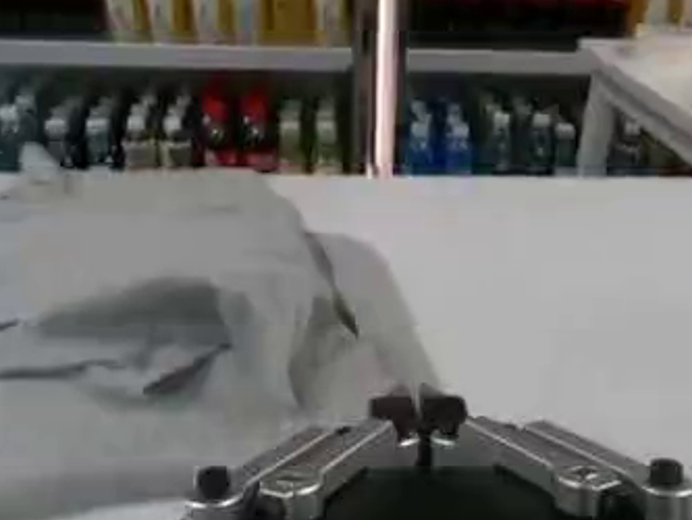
* **the surface at (82, 246) ↔ the surface at (190, 26) distance:** 90 cm
* **distance from camera to the surface at (611, 109):** 113 cm
* **farther from viewpoint the surface at (240, 102) vs the surface at (647, 190):** the surface at (240, 102)
* **range the surface at (647, 190) to the surface at (611, 109):** 62 cm
